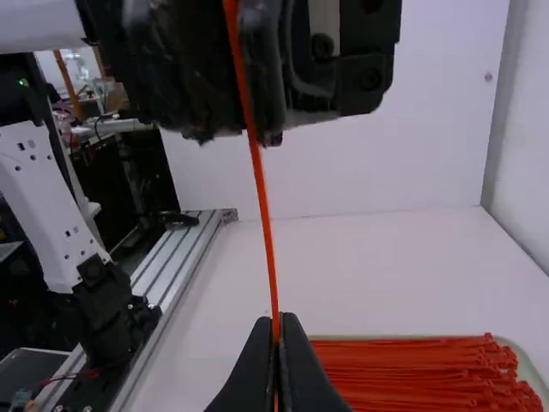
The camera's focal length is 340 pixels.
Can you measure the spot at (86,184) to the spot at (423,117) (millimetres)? 1787
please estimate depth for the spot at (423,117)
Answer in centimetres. 74.6
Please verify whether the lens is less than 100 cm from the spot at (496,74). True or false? True.
